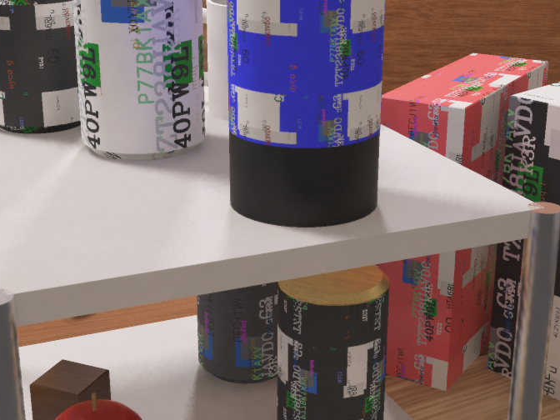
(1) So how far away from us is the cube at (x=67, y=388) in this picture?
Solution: Around 64.7cm
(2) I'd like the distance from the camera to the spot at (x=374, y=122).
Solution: Around 49.7cm
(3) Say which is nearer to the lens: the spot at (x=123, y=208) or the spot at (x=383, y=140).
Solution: The spot at (x=123, y=208)
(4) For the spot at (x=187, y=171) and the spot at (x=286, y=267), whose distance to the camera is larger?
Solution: The spot at (x=187, y=171)
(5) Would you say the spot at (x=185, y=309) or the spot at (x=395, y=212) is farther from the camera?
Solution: The spot at (x=185, y=309)
